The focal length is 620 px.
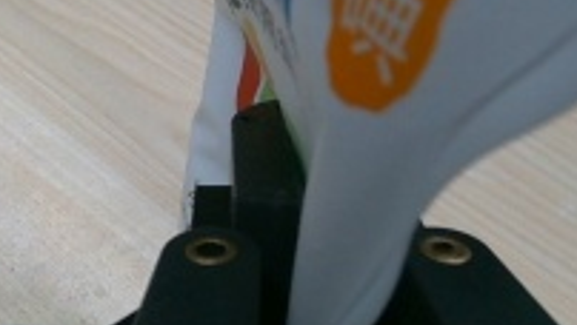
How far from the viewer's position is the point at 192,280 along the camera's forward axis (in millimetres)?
69

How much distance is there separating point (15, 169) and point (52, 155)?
15 millimetres

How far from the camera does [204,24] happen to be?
30.6 centimetres

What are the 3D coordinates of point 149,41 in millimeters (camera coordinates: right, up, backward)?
(-66, 58, -286)

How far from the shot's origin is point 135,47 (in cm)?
28.0

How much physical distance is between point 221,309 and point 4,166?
184 mm

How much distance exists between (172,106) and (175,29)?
2.09 inches

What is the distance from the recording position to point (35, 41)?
0.864 ft

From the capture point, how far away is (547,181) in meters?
0.312

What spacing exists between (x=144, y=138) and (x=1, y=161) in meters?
0.055

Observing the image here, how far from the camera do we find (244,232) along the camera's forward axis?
0.081 m

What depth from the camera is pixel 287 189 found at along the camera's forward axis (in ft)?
0.268

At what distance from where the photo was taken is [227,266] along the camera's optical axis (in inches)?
2.82

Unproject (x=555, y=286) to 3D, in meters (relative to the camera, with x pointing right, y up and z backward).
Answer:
(0.109, -0.051, -0.270)

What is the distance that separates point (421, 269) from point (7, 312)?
15.9cm

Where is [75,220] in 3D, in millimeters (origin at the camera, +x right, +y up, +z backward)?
(-75, -21, -217)

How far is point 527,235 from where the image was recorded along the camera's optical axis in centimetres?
28.4
